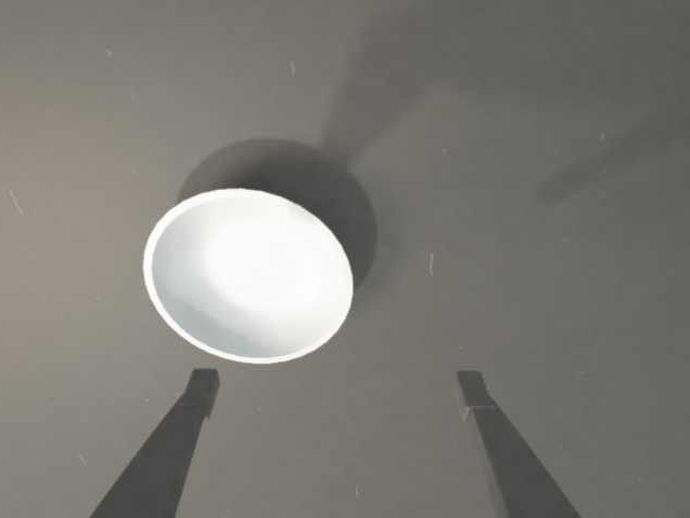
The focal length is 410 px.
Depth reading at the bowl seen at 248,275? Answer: about 0.190 m
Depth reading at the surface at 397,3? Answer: about 0.139 m
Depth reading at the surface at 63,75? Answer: about 0.149 m
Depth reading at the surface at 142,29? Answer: about 0.142 m
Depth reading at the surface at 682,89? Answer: about 0.153 m
